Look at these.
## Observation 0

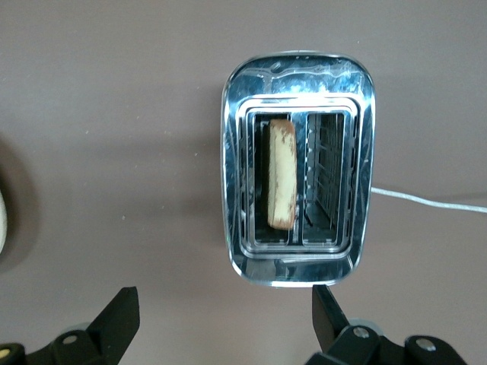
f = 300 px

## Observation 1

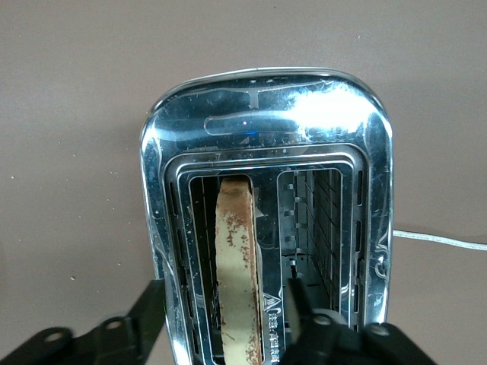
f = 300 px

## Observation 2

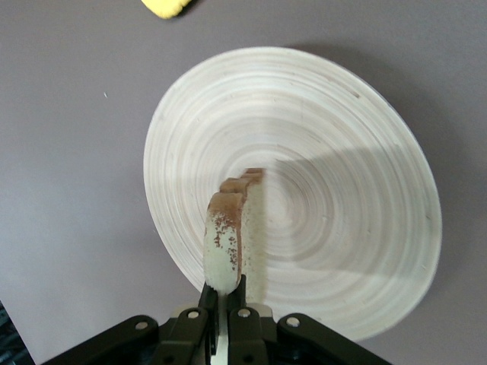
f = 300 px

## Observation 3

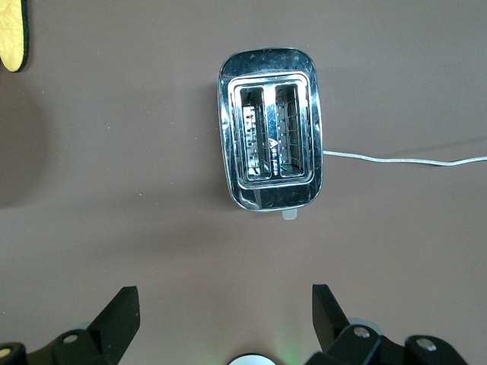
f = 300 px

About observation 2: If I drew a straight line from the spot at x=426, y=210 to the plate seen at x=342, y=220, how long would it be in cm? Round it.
The distance of the spot at x=426, y=210 from the plate seen at x=342, y=220 is about 7 centimeters.

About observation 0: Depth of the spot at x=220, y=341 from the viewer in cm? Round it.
Measured from the camera, the spot at x=220, y=341 is 57 centimeters away.

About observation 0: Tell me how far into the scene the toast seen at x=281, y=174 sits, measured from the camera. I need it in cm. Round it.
The distance between the camera and the toast seen at x=281, y=174 comes out to 26 centimeters.

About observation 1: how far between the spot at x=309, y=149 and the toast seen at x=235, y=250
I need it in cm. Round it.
In the real scene, the spot at x=309, y=149 and the toast seen at x=235, y=250 are separated by 7 centimeters, point to point.

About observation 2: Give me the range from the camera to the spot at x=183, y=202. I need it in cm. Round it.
The camera sees the spot at x=183, y=202 at a depth of 35 centimeters.

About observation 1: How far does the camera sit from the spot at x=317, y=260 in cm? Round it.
The camera depth at the spot at x=317, y=260 is 29 centimeters.

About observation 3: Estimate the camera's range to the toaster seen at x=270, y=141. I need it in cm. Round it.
The camera is separated from the toaster seen at x=270, y=141 by 45 centimeters.

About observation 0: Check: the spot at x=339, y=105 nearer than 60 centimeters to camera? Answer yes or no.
yes

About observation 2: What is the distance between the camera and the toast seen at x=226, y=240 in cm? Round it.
The toast seen at x=226, y=240 lies at roughly 14 centimeters from the camera.

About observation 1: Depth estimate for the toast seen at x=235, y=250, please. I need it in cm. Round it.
The range from the camera to the toast seen at x=235, y=250 is 14 centimeters.

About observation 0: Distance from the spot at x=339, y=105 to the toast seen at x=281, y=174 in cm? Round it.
The Euclidean distance from the toast seen at x=281, y=174 to the spot at x=339, y=105 measures 9 centimeters.

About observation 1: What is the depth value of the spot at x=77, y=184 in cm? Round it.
From the look of it, the spot at x=77, y=184 is 37 centimeters from the camera.

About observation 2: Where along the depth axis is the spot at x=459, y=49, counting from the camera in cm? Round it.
The range from the camera to the spot at x=459, y=49 is 20 centimeters.

